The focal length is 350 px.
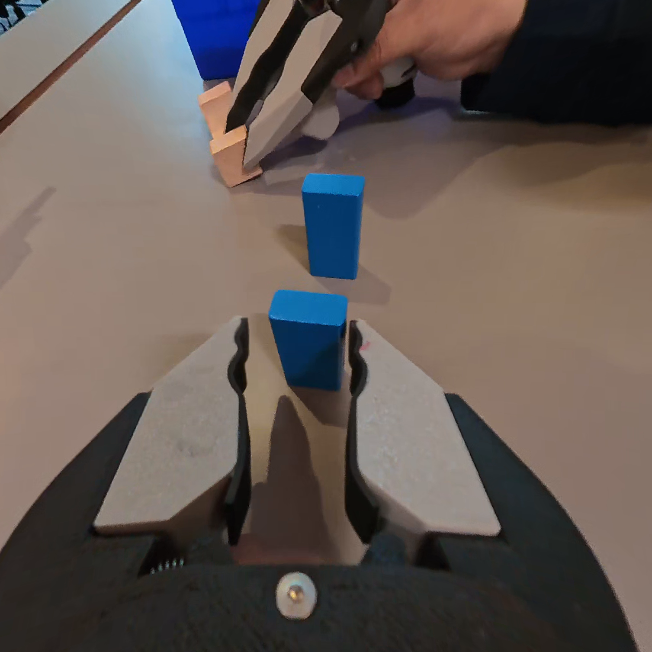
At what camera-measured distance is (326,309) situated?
0.444ft

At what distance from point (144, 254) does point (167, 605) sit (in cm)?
24.3

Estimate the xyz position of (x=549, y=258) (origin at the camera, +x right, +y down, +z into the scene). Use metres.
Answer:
(0.133, -0.040, 0.227)

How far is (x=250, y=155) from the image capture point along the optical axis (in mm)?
257

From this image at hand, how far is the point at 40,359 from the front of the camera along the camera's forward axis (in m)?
0.197

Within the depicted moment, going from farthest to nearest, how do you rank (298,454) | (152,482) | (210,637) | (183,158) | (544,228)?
1. (183,158)
2. (544,228)
3. (298,454)
4. (152,482)
5. (210,637)

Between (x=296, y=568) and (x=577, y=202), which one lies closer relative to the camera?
(x=296, y=568)

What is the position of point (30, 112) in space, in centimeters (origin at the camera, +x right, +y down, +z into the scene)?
(-31.8, -22.6, 36.7)

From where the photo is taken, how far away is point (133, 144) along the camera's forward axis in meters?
0.322

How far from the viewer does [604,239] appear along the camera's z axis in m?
0.233

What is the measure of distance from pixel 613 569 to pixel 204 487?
0.165 meters

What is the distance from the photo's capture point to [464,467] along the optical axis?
74mm

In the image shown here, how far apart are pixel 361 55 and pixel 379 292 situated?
141 mm

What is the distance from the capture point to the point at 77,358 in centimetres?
19.7

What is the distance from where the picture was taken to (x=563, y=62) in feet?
0.873

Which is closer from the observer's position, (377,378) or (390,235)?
(377,378)

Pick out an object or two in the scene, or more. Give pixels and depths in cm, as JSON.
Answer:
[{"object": "blue bin", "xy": [217, 5], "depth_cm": 32.8}]

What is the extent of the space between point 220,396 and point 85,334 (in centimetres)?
17.0
